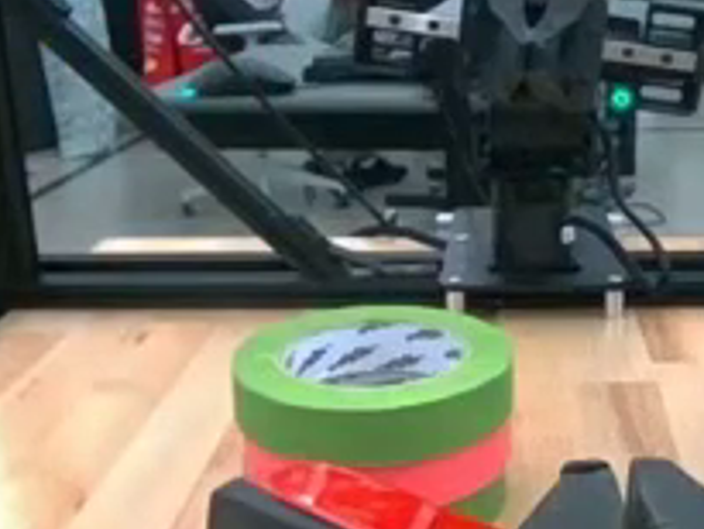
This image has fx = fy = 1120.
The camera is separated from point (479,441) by 465 millimeters.
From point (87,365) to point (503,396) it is 323 millimeters.
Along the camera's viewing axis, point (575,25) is 556 millimeters out.
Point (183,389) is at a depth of 662 millimeters.
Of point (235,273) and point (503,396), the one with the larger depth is point (235,273).
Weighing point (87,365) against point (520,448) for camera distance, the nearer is point (520,448).
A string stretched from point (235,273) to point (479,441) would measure 391 millimeters.
